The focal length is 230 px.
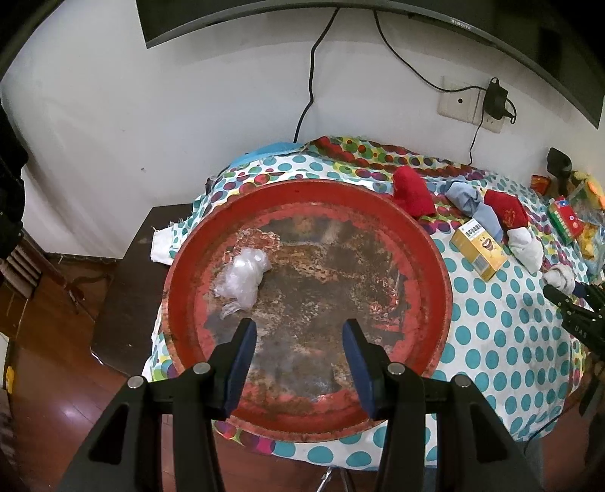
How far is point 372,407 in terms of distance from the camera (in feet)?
0.21

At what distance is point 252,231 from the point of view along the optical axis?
1.076ft

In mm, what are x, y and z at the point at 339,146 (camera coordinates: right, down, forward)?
(80, -222, 407)

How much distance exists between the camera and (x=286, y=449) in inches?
6.69

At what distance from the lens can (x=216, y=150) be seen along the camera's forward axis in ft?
1.56

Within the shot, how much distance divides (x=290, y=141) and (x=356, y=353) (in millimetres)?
457

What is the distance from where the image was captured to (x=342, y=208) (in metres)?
0.34

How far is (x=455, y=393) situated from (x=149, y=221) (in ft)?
2.48

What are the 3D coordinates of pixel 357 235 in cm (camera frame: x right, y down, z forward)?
(8.0, -3.4, 31.0)

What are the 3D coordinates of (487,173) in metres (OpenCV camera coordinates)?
(0.451, -0.209, 0.386)

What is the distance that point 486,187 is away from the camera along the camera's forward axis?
361 millimetres

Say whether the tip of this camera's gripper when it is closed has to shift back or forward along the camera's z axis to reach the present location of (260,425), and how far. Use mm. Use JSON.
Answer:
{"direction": "forward", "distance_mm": 27}

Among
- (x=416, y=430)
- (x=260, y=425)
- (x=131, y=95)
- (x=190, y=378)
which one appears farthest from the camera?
(x=131, y=95)

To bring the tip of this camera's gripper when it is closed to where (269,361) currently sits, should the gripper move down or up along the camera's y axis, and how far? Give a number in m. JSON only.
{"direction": "down", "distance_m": 0.070}

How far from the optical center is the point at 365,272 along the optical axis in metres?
0.28

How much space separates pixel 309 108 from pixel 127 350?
2.039ft

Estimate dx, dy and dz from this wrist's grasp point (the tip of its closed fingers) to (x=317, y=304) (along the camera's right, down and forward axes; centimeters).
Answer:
(2.2, 1.4, 12.7)

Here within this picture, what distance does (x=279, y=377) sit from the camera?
21.3 cm

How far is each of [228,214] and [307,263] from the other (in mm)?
134

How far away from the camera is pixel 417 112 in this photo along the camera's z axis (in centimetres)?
34.3

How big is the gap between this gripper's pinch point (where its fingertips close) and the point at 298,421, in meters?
0.13

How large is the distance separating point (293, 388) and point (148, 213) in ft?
2.48

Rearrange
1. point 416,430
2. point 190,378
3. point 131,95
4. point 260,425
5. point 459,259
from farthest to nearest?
point 131,95
point 459,259
point 260,425
point 190,378
point 416,430

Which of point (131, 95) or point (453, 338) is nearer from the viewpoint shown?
point (453, 338)

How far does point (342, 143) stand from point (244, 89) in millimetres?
222

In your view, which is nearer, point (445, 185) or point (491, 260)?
point (491, 260)

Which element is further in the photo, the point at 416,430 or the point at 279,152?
the point at 279,152
